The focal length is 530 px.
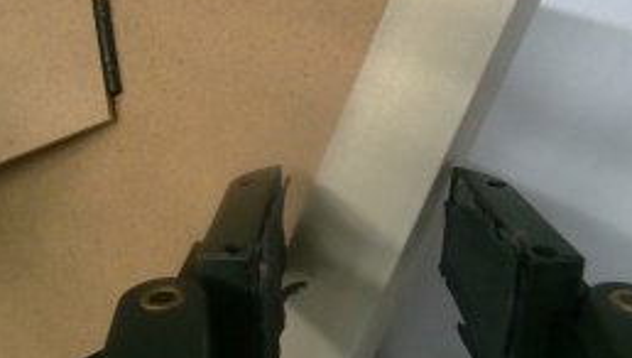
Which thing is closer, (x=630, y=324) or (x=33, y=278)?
(x=630, y=324)

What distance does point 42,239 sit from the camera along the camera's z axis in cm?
17.8

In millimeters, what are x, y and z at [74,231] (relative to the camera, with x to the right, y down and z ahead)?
(-78, 17, 171)

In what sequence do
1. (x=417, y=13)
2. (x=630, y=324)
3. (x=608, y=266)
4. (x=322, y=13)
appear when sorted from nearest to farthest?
(x=630, y=324)
(x=417, y=13)
(x=322, y=13)
(x=608, y=266)

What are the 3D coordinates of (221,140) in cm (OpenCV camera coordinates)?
(-2.5, -1.0, 14.0)

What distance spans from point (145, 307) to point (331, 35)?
0.08m

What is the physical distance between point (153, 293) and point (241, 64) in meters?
0.08

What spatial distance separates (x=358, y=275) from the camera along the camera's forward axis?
100mm

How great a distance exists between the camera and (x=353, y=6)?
11.9cm

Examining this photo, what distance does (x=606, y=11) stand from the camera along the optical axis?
17.9 cm

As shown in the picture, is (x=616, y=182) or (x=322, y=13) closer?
(x=322, y=13)

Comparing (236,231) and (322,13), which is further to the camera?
(322,13)

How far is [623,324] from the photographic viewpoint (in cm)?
6.4

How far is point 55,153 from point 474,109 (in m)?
0.14

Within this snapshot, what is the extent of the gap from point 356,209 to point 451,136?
0.02m

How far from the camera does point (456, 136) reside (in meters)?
0.10

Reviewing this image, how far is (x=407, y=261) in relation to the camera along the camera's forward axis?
0.330ft

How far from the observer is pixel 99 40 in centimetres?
16.9

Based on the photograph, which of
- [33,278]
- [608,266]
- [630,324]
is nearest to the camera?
[630,324]

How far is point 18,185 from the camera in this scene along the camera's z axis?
0.603ft

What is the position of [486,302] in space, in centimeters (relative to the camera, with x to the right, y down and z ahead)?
(2.7, 2.0, 8.5)

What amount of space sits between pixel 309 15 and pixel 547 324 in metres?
0.09

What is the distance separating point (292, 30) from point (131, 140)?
0.07m
